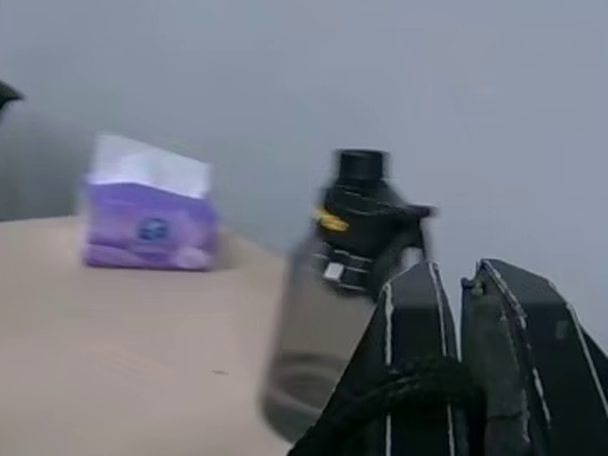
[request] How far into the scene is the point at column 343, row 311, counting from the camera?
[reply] 0.422 meters
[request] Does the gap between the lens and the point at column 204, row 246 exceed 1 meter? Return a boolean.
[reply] false
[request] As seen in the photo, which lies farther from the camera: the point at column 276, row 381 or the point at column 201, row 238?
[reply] the point at column 201, row 238
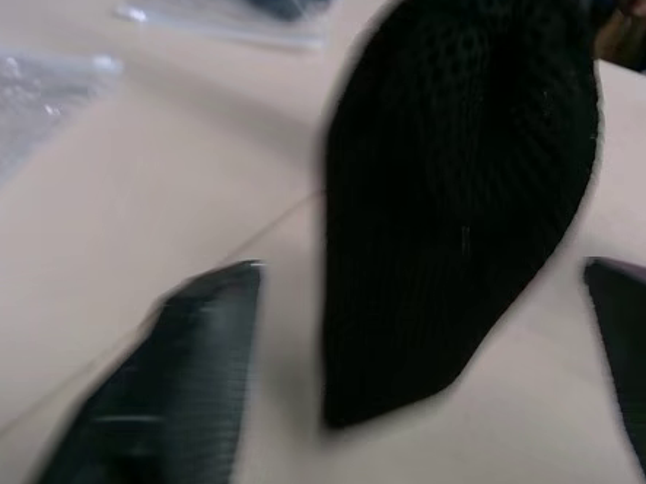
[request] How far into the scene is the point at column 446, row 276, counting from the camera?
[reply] 0.120 meters
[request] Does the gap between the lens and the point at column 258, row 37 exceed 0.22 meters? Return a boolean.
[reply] true
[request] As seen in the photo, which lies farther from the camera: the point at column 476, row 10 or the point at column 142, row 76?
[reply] the point at column 142, row 76
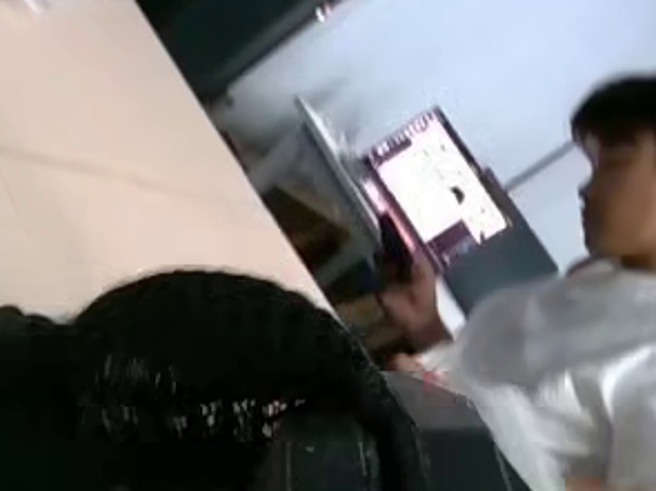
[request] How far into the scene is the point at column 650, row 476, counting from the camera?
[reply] 0.896 meters
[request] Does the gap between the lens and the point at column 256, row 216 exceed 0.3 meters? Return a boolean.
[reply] true
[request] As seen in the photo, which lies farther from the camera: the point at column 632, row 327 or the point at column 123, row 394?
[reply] the point at column 632, row 327
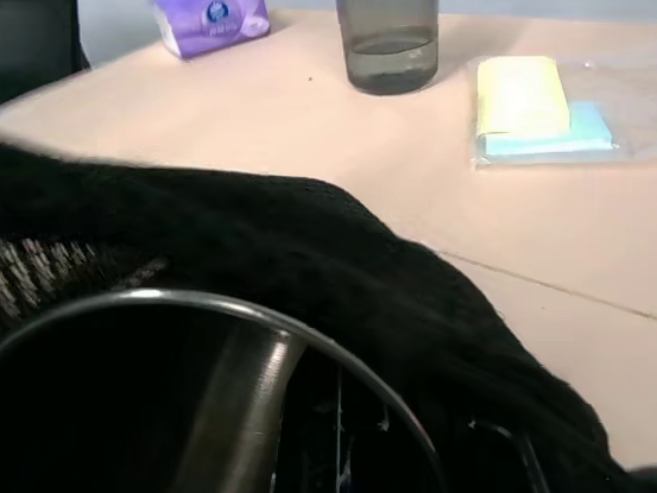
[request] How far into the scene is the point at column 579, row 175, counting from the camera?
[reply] 0.273 meters
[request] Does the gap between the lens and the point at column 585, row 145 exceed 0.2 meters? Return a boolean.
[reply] true
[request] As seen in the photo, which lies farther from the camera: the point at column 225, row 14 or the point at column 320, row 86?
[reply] the point at column 225, row 14
